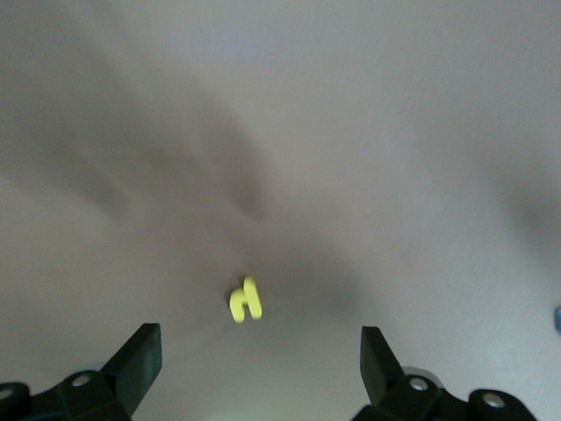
Input: What is the depth value of pixel <304, 286>, in centimetres?
Output: 27.0 cm
Input: What distance is pixel <87, 137> from the camera at, in centimetres?
Output: 20.9 cm
Input: What is the depth value of pixel <418, 291>, in centimetres?
Output: 27.9 cm
Input: In terms of distance from the camera, does pixel <99, 203> exceed pixel <188, 48>?
Output: yes
